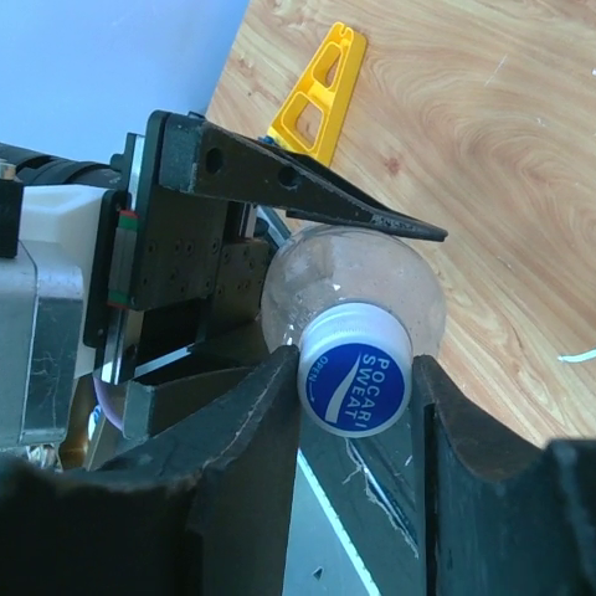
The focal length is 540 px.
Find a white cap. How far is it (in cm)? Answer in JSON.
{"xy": [355, 348], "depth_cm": 12.8}
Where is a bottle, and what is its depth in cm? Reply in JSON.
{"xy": [330, 272], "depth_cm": 17.7}
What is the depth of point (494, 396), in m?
0.33
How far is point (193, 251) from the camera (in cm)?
18.6
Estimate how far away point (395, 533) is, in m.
0.38
